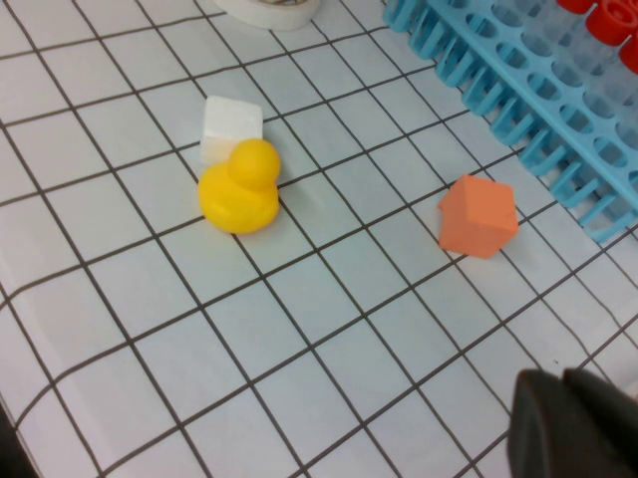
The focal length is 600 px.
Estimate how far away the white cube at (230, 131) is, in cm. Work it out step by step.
Physical span ≈ 3.5 cm
Edges: (202, 131), (262, 131)
Span in the image = 262 - 202 = 60 px
Depth = focal length · physical span / span in the image = 600 · 3.5 / 60 = 35.0 cm
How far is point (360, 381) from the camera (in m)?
0.324
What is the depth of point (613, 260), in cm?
42.7
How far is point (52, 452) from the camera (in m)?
0.268
